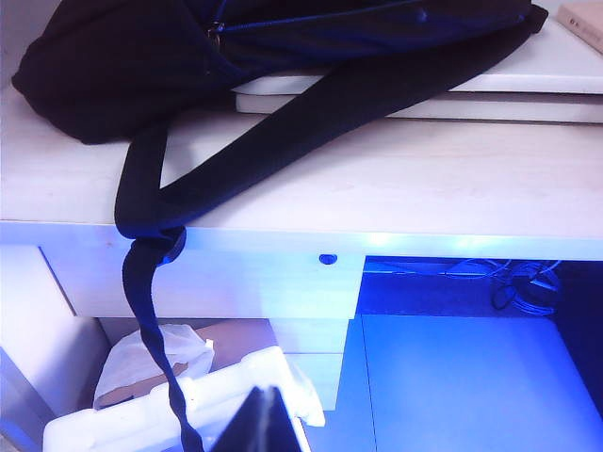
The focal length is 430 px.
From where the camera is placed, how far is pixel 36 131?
38.5cm

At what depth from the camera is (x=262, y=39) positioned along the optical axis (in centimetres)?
30.1

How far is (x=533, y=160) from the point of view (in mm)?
384

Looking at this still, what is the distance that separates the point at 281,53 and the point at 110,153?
6.49 inches

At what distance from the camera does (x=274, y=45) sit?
0.306 meters

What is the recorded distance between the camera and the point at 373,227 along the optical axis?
1.036 ft

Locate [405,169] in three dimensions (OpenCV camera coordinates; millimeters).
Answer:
(81, -49, 363)

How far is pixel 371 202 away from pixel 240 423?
0.864 ft

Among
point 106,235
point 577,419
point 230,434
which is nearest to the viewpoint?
point 230,434

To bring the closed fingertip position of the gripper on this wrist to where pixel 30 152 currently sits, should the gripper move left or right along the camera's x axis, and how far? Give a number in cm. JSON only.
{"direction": "left", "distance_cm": 22.7}

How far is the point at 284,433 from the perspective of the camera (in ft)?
0.259

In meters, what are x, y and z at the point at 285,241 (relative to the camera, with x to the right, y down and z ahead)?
(-0.019, 0.011, 0.323)

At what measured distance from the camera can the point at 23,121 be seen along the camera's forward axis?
1.271 ft

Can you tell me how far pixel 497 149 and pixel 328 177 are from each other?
0.160m

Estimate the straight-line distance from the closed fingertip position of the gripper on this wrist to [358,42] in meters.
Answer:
0.277

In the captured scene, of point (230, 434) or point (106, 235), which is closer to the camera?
point (230, 434)

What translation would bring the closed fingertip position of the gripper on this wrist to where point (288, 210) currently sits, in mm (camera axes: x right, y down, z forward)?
(-7, -51, 231)

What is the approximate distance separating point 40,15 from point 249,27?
273 mm

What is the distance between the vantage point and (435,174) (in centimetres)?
35.9

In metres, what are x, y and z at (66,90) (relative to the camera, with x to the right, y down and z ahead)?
(-0.195, -0.110, 0.345)

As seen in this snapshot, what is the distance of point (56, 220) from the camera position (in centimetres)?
29.6

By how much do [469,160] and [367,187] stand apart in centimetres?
10.1

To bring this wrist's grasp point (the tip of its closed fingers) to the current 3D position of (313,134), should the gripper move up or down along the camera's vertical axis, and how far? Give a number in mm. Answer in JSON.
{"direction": "up", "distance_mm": 108}

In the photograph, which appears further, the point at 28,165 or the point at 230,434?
the point at 28,165

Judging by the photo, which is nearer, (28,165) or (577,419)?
(28,165)

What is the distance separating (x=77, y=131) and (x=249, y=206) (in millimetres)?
165

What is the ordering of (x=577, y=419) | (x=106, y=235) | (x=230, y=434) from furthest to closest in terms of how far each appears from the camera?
(x=577, y=419) > (x=106, y=235) > (x=230, y=434)
